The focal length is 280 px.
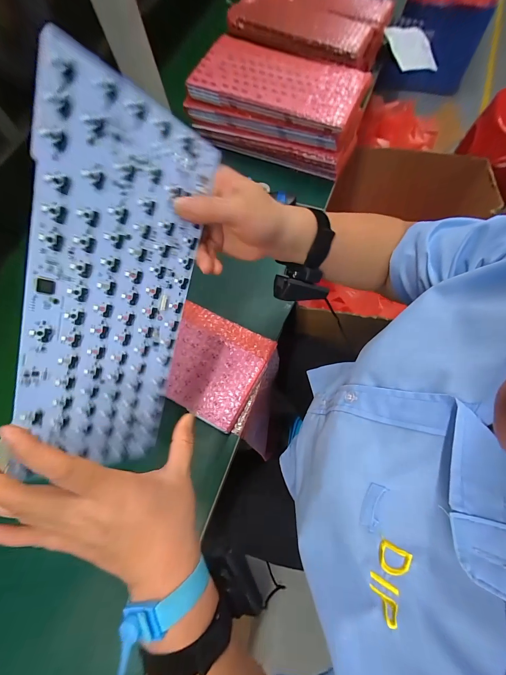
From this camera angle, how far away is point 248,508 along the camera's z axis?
1.718 ft

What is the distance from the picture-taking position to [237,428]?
40.4cm

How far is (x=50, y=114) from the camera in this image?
0.194 meters

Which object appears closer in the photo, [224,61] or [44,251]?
[44,251]

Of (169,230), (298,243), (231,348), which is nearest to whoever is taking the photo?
(169,230)

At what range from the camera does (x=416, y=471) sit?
18.8 cm

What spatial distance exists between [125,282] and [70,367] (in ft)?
0.276

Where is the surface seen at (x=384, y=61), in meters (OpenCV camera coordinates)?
(0.354, -0.716, 0.795)

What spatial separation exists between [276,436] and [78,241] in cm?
76.0

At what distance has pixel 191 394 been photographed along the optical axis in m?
0.418

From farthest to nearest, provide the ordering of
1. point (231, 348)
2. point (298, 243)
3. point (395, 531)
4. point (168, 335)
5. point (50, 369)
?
point (231, 348), point (298, 243), point (168, 335), point (50, 369), point (395, 531)

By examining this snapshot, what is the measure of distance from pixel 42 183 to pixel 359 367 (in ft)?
0.967

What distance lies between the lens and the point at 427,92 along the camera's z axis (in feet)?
6.337

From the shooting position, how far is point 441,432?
0.615 ft

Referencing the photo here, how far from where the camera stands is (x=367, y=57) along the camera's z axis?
2.230 ft

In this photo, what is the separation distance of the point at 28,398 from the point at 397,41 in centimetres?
102.0

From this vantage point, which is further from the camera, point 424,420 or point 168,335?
point 168,335

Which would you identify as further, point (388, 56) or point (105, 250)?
point (388, 56)

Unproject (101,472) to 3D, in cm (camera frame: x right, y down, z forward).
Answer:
(-11.1, 10.3, 20.3)

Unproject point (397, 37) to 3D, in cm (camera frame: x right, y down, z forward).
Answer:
(34.7, -69.4, 71.3)

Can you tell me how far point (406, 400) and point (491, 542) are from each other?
0.356ft

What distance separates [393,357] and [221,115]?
1.940 feet

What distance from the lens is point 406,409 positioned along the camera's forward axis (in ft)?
0.710
